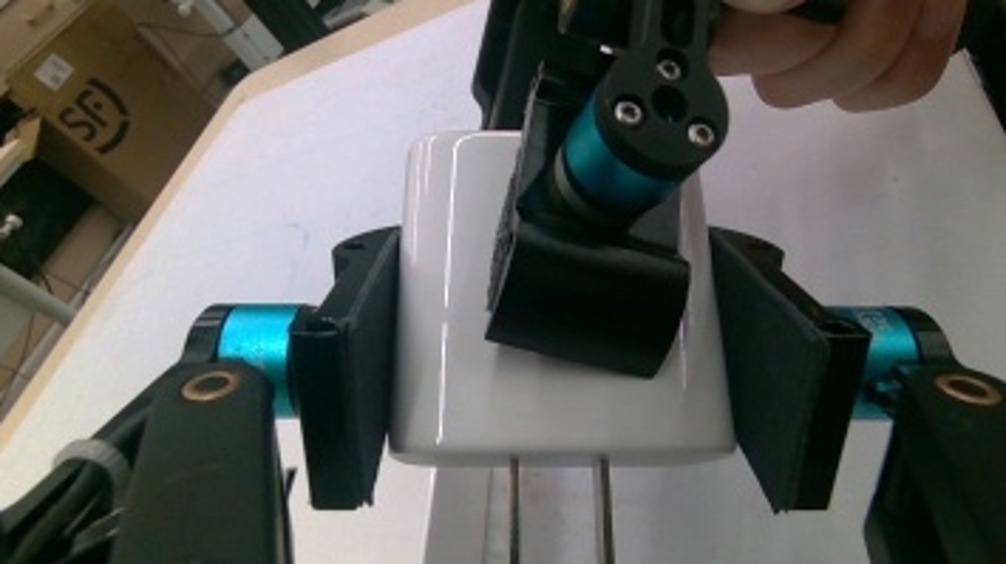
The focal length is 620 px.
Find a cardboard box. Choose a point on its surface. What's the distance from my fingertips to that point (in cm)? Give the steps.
Where the fingertips would meet: pixel (548, 310), depth: about 11.4 cm
Cardboard box: pixel (126, 114), depth: about 223.5 cm
Forward = object depth - fingertip depth = 223.5 - 11.4 = 212.1 cm
Right of the fingertips: about -136.4 cm
Down from the fingertips: about -57.4 cm
Distance = sqrt(forward^2 + right^2 + down^2) = sqrt(212.1^2 + (-136.4)^2 + (-57.4)^2) = 258.6 cm
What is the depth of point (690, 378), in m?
0.082
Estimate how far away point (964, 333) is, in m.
0.155
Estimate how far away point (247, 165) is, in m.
0.459
